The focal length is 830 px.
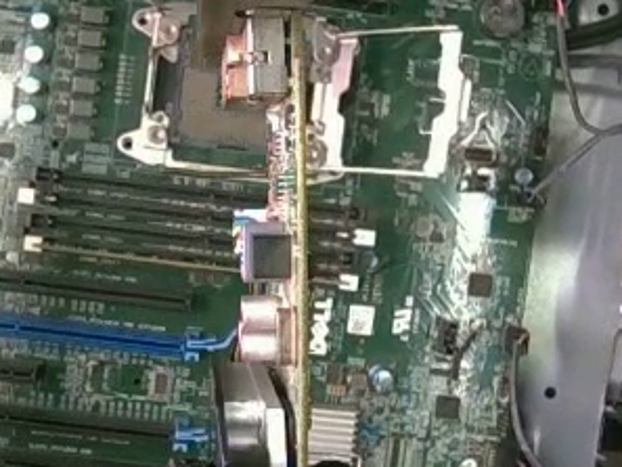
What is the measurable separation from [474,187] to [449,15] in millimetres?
79

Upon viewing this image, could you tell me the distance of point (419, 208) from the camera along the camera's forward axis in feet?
1.26

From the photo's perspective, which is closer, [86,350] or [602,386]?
[86,350]

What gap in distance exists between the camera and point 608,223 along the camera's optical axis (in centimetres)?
41.4

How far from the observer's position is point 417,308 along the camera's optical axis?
386 mm

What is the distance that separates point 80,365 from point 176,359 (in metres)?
0.04

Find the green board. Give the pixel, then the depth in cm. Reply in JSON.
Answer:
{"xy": [93, 151], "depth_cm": 36.2}

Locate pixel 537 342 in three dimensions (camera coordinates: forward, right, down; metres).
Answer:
(0.410, 0.108, 0.053)

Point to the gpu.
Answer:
(279, 223)

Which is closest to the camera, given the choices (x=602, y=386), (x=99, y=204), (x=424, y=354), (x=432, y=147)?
(x=432, y=147)

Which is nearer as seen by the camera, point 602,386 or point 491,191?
point 491,191

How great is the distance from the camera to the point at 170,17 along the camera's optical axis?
36.5 centimetres

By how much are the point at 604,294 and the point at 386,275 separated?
111 millimetres

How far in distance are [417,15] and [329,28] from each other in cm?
4.1

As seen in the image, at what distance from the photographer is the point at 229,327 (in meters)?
0.37

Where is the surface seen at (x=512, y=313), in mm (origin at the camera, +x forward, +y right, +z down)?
(393, 92, 37)

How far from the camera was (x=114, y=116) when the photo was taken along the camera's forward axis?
36.3 cm

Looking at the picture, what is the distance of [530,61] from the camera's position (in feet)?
1.29

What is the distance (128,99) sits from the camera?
36.4cm
